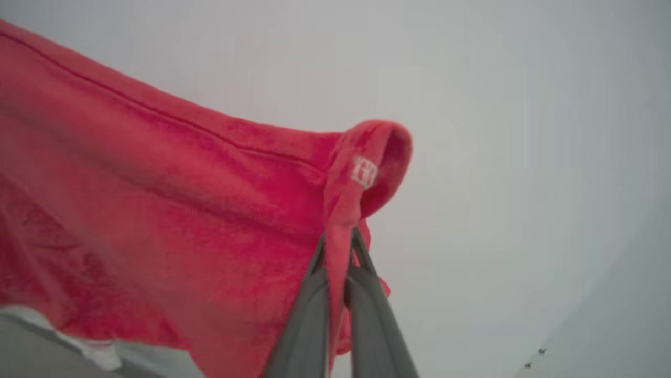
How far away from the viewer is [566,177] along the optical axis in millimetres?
303

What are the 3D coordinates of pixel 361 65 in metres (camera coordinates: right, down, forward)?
(0.030, -0.133, 0.282)

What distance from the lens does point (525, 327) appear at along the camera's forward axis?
0.353 meters

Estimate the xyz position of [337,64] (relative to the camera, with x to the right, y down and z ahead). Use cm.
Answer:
(0.4, -13.2, 27.9)

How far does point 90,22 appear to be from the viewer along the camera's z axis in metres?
0.270

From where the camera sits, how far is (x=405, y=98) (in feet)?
0.947

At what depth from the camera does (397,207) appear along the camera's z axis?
12.17 inches

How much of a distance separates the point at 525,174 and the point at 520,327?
223 mm

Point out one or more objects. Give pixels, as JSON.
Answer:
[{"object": "garment", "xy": [157, 210]}]

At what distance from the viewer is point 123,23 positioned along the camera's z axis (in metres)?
0.279

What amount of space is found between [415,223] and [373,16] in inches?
9.66

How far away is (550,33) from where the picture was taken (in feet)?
0.967

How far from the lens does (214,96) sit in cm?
28.4

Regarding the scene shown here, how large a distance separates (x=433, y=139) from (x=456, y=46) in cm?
11.1

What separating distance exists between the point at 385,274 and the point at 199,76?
1.045ft
